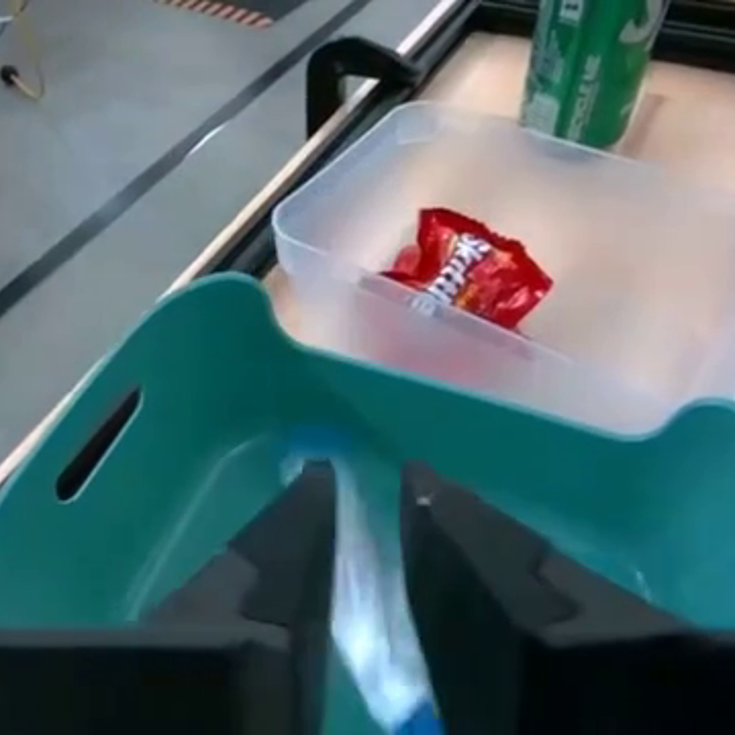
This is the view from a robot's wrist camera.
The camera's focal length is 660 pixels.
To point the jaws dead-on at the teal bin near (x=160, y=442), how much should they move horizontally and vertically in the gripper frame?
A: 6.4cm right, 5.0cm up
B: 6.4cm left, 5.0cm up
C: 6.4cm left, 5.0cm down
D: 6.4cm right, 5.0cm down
C: 6.4cm left, 5.0cm down
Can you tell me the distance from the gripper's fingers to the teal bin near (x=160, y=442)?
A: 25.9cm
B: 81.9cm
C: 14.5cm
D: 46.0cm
C: 14.5cm
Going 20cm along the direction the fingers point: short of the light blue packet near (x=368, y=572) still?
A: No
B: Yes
A: No
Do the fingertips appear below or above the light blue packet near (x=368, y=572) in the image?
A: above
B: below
A: above
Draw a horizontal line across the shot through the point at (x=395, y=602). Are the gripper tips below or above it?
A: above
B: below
A: above
